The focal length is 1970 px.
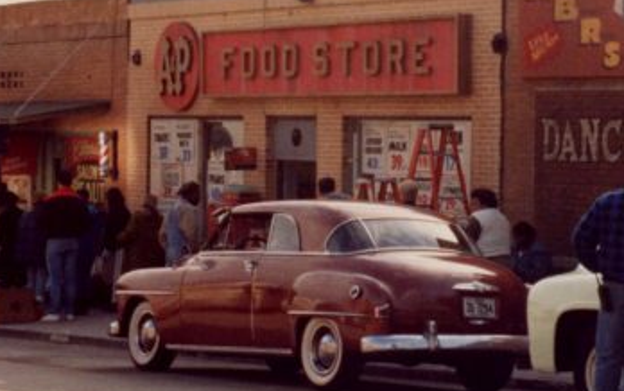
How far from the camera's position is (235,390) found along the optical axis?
53.7 feet

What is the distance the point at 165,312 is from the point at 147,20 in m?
14.0

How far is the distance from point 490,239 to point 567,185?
3.49m

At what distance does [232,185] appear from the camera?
28.8 meters

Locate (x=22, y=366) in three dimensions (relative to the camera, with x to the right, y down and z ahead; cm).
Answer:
(-273, 162, 1886)

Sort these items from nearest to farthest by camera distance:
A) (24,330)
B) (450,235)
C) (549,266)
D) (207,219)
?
(450,235)
(549,266)
(24,330)
(207,219)

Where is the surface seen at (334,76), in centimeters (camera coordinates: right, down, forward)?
(31, -165, 2728)

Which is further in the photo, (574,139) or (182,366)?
(574,139)

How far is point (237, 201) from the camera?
27687mm

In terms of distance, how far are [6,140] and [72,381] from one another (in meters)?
13.8

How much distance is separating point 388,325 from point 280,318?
1479 millimetres

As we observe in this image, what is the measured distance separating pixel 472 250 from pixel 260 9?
12674 millimetres

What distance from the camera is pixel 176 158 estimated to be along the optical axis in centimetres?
3052

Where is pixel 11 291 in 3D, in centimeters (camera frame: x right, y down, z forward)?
(-391, 125, 2603)

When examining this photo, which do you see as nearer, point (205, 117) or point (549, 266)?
point (549, 266)

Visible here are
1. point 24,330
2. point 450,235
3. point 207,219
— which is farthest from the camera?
point 207,219

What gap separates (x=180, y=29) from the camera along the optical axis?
30602mm

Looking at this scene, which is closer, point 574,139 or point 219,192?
point 574,139

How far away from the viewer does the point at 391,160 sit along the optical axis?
26404 mm

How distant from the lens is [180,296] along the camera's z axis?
705 inches

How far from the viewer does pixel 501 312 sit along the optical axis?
52.4 feet

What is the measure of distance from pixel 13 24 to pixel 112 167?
446 centimetres

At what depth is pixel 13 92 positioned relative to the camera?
3469 cm
